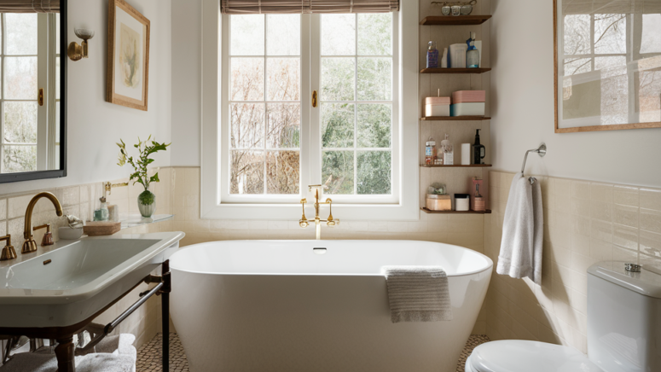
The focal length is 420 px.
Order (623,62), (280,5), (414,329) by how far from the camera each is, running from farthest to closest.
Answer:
1. (280,5)
2. (414,329)
3. (623,62)

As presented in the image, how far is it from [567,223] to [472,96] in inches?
43.4

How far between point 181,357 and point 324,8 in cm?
250

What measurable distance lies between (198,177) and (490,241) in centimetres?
207

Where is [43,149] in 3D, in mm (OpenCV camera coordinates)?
(-1141, -145, 1626)

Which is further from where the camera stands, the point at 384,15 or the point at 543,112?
the point at 384,15

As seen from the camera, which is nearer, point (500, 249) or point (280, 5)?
point (500, 249)

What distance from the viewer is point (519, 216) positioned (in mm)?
2239

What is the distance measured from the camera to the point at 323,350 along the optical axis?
6.77 feet

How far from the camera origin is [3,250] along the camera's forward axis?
1.34 meters

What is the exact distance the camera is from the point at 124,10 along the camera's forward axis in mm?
2254

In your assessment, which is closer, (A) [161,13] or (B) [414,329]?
(B) [414,329]

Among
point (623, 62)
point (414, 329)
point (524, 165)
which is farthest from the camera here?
point (524, 165)

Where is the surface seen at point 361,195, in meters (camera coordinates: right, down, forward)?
(0.22, 0.07, 3.08)

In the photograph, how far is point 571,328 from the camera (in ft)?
6.69

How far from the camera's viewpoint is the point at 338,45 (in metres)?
3.05

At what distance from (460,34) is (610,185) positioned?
1582 millimetres

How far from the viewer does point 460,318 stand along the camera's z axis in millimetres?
2112

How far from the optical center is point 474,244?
297cm

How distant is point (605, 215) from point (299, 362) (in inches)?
61.2

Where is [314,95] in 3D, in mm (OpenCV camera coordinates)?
(-120, -662, 3020)

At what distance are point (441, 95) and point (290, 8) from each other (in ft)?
4.05

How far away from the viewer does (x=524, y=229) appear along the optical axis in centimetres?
223
